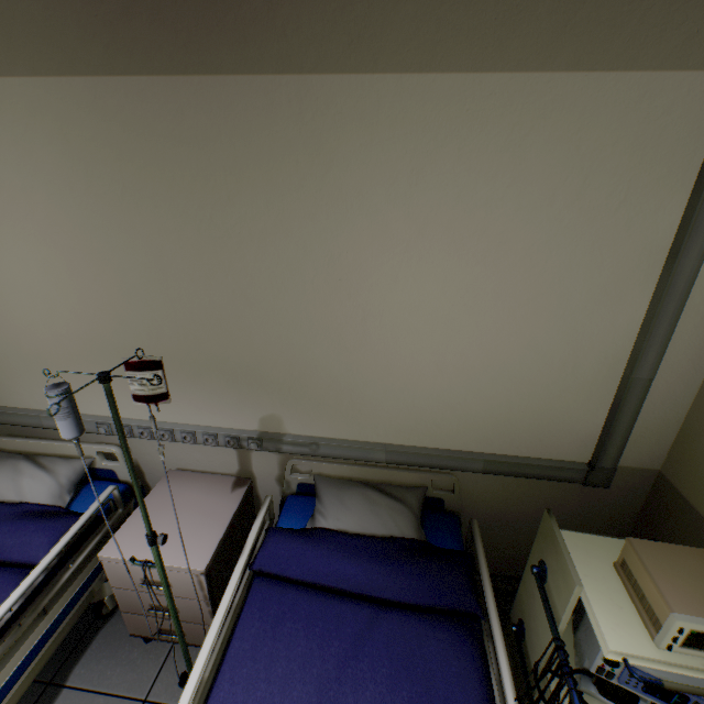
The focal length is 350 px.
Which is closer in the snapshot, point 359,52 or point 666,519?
point 359,52

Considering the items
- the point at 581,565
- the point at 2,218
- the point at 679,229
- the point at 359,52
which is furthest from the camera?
the point at 2,218

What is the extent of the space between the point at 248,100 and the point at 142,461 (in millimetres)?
2027

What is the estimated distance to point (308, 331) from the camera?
1.68 meters

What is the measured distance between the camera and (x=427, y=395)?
1.74m

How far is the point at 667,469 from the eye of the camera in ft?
5.57

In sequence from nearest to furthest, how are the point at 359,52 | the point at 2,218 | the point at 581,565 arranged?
the point at 581,565
the point at 359,52
the point at 2,218

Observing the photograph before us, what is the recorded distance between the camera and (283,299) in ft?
5.34

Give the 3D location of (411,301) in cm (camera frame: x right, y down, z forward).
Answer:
(27, -22, 156)

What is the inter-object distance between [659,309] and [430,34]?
1.33 meters

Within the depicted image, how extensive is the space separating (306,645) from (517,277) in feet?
5.46

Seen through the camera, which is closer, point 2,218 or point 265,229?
point 265,229

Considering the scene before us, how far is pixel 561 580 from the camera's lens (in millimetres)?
1080

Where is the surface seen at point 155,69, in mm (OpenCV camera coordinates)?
(-738, -1061, 1323)

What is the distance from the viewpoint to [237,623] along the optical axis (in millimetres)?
1416

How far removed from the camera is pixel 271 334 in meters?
1.71

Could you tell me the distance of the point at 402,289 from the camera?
154cm

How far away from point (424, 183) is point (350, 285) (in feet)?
1.64

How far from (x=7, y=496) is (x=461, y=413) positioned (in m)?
2.38

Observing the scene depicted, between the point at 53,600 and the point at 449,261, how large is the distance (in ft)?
7.55

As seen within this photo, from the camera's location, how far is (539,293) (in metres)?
1.48

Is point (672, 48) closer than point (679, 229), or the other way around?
point (672, 48)

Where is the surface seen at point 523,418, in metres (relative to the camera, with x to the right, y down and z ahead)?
(0.84, 0.33, 1.72)
